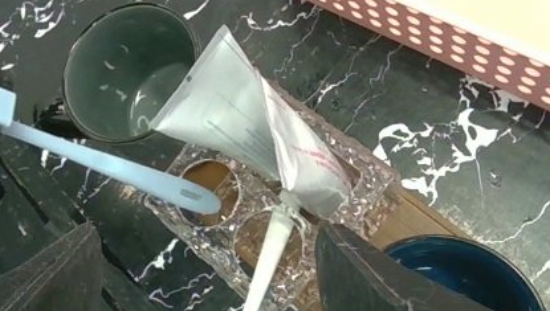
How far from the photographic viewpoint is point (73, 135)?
0.373m

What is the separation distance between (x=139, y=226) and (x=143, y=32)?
150 millimetres

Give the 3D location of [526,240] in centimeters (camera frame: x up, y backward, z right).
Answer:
(-5.2, -36.9, 15.4)

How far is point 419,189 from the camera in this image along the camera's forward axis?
39.2 cm

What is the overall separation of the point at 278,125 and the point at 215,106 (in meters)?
0.026

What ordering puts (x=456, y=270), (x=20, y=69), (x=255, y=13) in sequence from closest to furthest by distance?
(x=456, y=270), (x=255, y=13), (x=20, y=69)

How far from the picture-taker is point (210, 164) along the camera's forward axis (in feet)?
1.037

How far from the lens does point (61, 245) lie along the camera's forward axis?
0.392ft

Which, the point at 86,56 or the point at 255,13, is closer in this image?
the point at 86,56

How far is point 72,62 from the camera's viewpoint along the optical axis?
34.4 centimetres

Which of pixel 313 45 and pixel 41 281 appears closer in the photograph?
pixel 41 281

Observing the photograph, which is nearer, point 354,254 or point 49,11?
point 354,254

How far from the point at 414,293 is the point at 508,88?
1.049 ft

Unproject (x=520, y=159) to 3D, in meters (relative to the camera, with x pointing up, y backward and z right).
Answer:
(-0.003, -0.382, 0.155)

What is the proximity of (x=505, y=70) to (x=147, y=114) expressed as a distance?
0.238 metres

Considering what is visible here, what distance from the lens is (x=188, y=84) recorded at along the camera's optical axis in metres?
0.218

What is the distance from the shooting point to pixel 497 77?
375 mm

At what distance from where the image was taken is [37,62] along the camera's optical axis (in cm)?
49.2

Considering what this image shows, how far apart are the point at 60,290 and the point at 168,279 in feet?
1.051

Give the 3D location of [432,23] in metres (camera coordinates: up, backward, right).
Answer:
(0.078, -0.351, 0.092)

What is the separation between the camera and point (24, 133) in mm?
224

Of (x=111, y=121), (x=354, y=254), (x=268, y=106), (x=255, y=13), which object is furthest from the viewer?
(x=255, y=13)

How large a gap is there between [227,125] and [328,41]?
0.740 feet
